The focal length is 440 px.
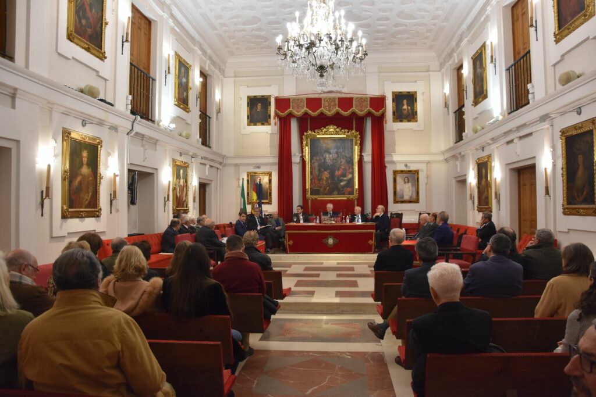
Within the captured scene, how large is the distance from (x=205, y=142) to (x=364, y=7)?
632 centimetres

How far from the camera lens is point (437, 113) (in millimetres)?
15070

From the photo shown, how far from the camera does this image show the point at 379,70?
1523 centimetres

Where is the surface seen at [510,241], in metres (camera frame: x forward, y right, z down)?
(3.92, 1.89, 0.38)

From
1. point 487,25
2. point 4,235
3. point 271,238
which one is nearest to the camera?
point 4,235

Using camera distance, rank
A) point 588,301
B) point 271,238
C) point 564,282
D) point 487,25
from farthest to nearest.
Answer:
point 271,238 → point 487,25 → point 564,282 → point 588,301

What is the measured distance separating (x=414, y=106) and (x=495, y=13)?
524 centimetres

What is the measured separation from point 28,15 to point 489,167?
9641 mm

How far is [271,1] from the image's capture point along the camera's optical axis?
462 inches

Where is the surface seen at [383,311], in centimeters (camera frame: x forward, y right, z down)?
(461, 90, 119)

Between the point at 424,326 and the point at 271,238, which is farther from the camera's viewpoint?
the point at 271,238

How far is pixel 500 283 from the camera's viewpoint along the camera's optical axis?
3.82 metres

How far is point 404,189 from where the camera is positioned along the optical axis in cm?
1502

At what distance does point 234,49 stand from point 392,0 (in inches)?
227

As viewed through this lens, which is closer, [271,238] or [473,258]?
[473,258]

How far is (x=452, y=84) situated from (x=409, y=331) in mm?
12588

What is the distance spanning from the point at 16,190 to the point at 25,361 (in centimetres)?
475

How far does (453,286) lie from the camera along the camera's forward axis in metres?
2.44

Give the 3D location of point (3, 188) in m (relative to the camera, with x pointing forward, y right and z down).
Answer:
(5.75, -3.86, -0.14)

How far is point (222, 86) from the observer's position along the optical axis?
51.4 ft

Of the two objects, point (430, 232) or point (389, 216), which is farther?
point (389, 216)

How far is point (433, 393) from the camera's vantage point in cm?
224

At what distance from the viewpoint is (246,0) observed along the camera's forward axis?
11.6 metres
